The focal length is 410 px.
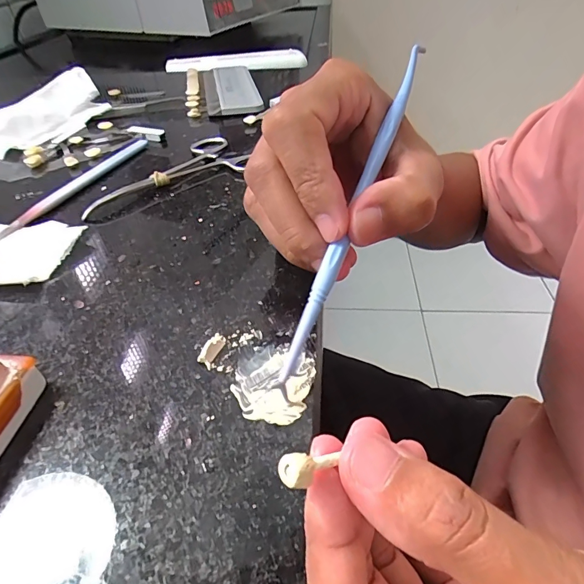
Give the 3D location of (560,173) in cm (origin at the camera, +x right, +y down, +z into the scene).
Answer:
(19.4, -8.5, 29.3)

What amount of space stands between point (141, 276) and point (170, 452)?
0.094m

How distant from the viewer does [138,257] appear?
0.206m

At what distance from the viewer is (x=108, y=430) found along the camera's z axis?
0.440ft

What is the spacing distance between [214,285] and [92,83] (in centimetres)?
28.2

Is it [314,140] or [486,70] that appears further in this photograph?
[486,70]

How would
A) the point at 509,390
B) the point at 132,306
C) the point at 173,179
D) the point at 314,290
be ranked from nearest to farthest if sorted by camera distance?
the point at 314,290 < the point at 132,306 < the point at 173,179 < the point at 509,390

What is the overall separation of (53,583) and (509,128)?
1229mm

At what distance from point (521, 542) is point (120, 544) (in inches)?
3.86

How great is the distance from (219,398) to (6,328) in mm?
101

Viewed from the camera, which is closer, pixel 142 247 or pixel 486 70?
pixel 142 247

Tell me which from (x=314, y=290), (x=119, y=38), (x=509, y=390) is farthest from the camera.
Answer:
(x=119, y=38)

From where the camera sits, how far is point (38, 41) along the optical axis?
2.469ft

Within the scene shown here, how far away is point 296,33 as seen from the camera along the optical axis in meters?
0.825

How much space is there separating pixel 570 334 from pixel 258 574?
284 millimetres

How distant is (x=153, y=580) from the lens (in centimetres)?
10.2

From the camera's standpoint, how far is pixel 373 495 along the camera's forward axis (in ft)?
0.314

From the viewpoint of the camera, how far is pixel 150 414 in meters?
0.138

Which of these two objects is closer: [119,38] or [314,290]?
[314,290]

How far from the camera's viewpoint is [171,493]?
11.8 centimetres

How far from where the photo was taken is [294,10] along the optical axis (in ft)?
2.619

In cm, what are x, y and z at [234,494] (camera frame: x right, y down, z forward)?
(-1.7, 5.8, 11.8)

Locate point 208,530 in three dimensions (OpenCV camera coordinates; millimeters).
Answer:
(-23, 65, 111)
